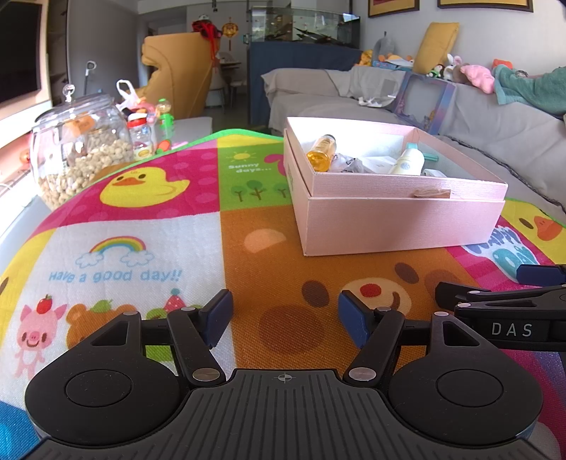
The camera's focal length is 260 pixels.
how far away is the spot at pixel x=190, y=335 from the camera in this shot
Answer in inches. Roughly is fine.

I'd estimate 3 inches.

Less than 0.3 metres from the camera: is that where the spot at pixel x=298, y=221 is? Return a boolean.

true

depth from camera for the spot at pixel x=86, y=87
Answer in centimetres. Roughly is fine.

Roughly 222 centimetres.

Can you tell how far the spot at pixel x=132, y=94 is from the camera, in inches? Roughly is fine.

37 inches from the camera.

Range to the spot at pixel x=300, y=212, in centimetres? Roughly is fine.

21 centimetres.

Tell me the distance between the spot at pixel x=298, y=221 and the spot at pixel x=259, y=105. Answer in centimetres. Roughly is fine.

Roughly 209 centimetres.

